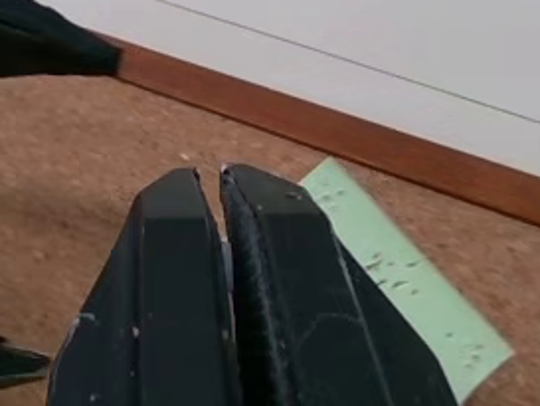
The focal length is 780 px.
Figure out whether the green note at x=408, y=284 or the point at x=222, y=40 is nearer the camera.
green note at x=408, y=284

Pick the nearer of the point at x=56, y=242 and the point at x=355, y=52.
point at x=56, y=242

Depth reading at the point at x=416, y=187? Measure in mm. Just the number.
248

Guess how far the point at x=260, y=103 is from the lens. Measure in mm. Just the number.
263

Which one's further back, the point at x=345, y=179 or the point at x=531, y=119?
point at x=531, y=119

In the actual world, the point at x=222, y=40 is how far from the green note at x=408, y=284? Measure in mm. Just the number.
129

